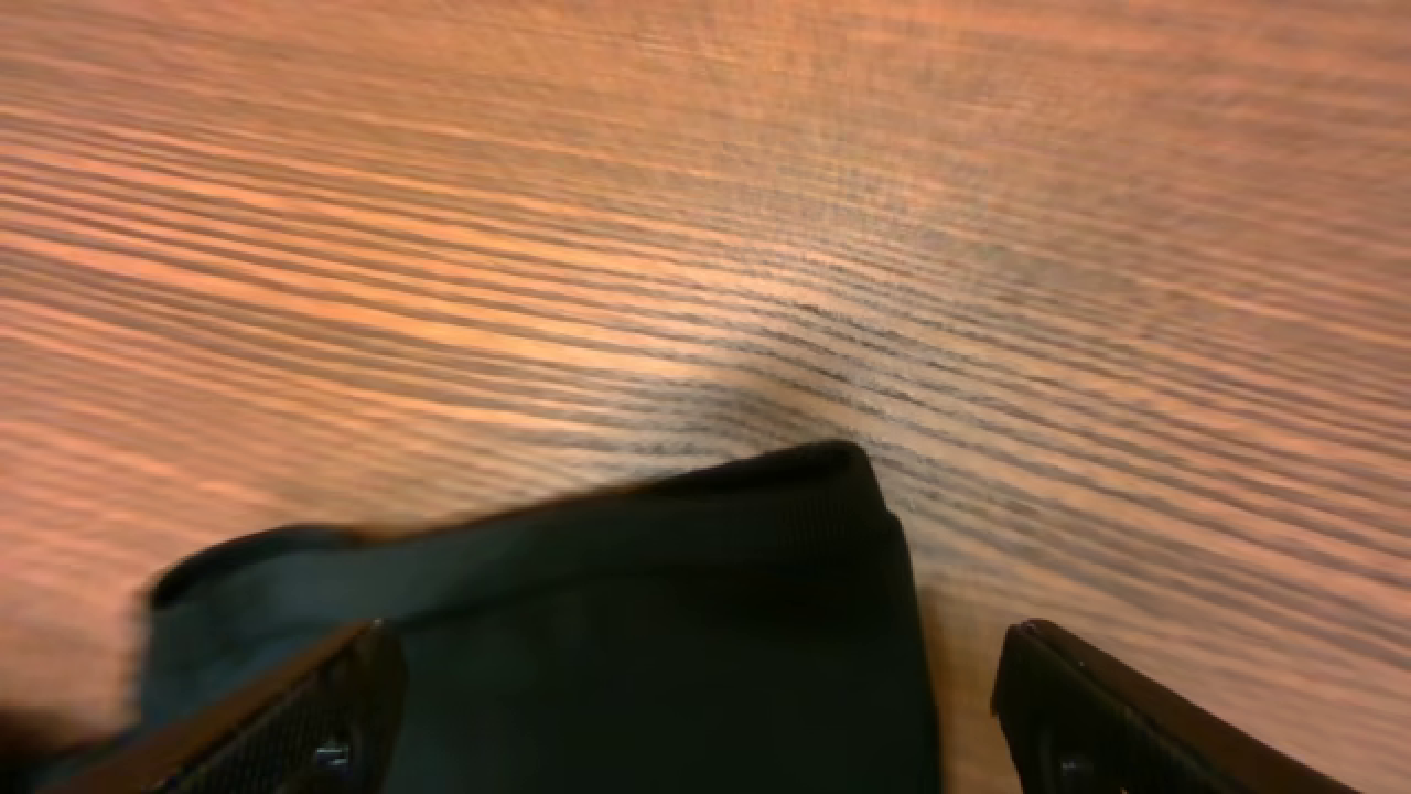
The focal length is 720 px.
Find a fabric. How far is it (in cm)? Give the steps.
Position in the image: (658, 631)
Opposite edges: (151, 618), (918, 618)
Size in pixels = 918 − 151 = 767 px
Physical size ≈ 16.0 cm
Depth = focal length × physical size / size in pixels = 720 × 16.0 / 767 = 15.0 cm
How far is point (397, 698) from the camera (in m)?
0.096
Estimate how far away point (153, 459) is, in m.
0.158
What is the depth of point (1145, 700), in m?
0.068
